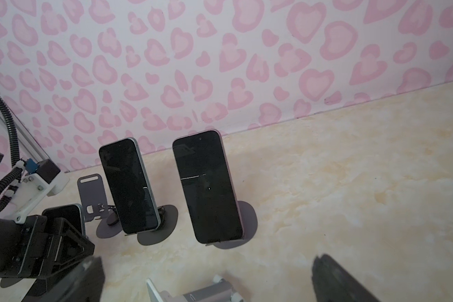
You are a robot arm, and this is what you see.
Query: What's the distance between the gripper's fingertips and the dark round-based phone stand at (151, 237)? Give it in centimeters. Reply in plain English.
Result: The dark round-based phone stand at (151, 237) is 35.7 cm away.
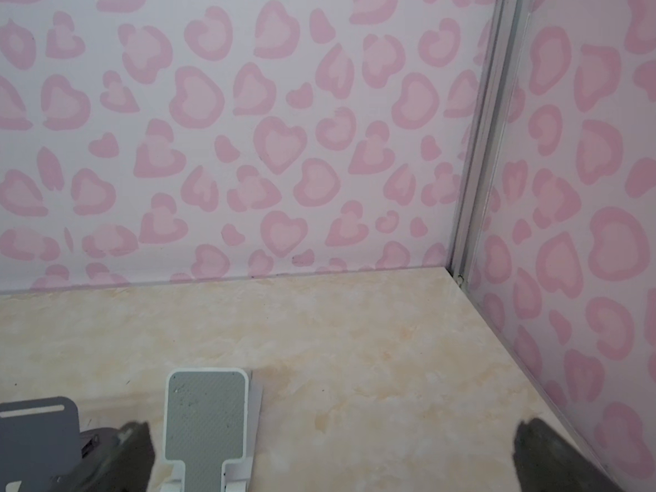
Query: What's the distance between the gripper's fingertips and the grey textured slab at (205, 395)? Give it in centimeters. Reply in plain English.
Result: The grey textured slab at (205, 395) is 23.8 cm away.
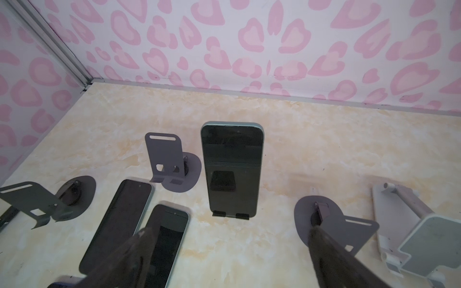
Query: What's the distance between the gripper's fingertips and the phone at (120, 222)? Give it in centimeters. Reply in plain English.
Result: The phone at (120, 222) is 28.0 cm away.
